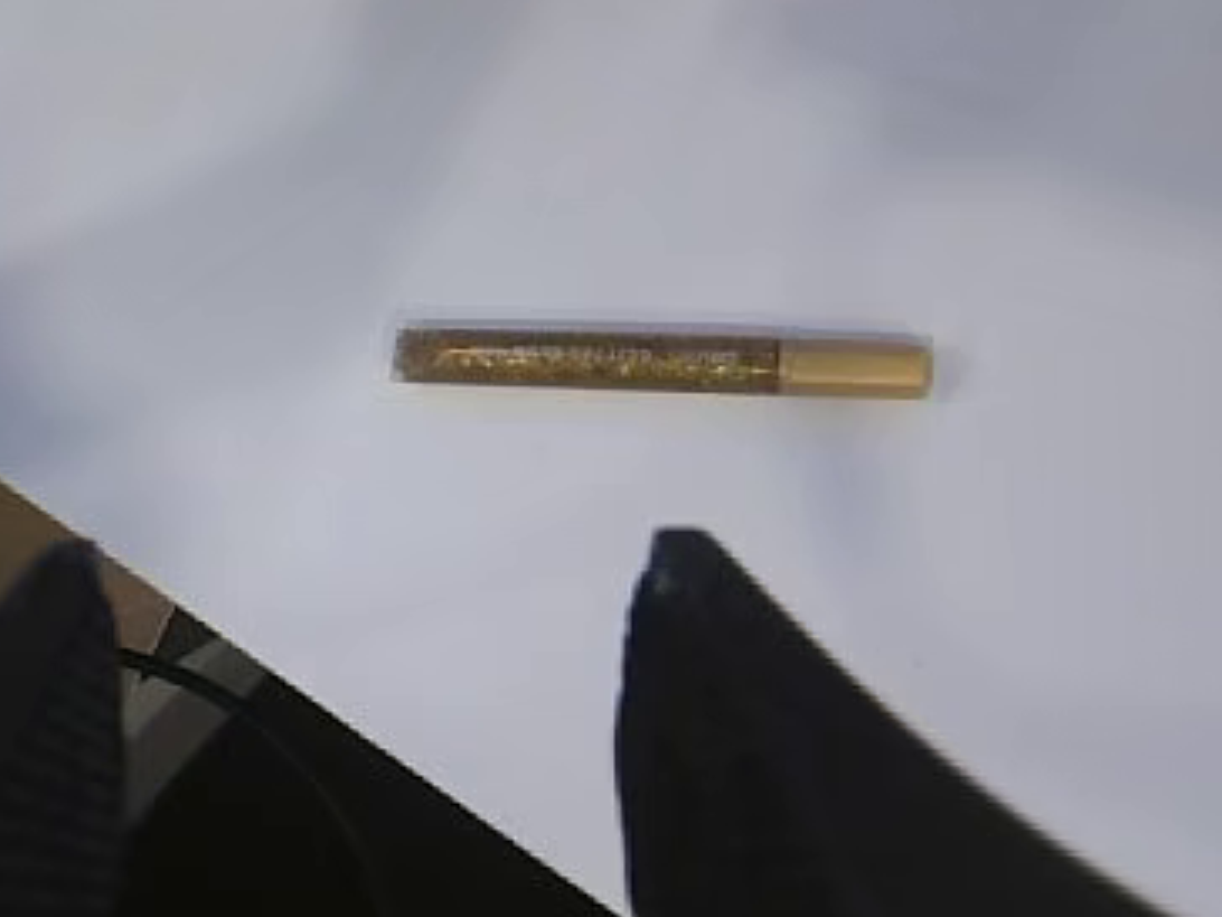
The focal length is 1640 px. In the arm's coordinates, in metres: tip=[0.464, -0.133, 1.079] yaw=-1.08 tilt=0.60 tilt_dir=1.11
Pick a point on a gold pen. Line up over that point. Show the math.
Gold pen: pixel (663, 364)
Where the gripper would land: (783, 397)
Offset right in the picture ≈ -0.028 m
Offset up in the picture ≈ 0.008 m
Picture right, in the arm's axes = (cos(yaw), sin(yaw)) = (cos(-1.08), sin(-1.08)) = (0.471, -0.882)
Picture up, in the arm's axes = (-sin(yaw), cos(yaw)) = (0.882, 0.471)
Move = offset right * picture right + offset up * picture up = -0.028 * (0.471, -0.882) + 0.008 * (0.882, 0.471) = (-0.006, 0.028) m
New position = tip + move = (0.464, -0.133) + (-0.006, 0.028) = (0.458, -0.105) m
Length of the move = sqrt((-0.006)^2 + 0.028^2) = 0.029 m
Already lined up (within 0.02 m)? 0.029 >= 0.02, so no
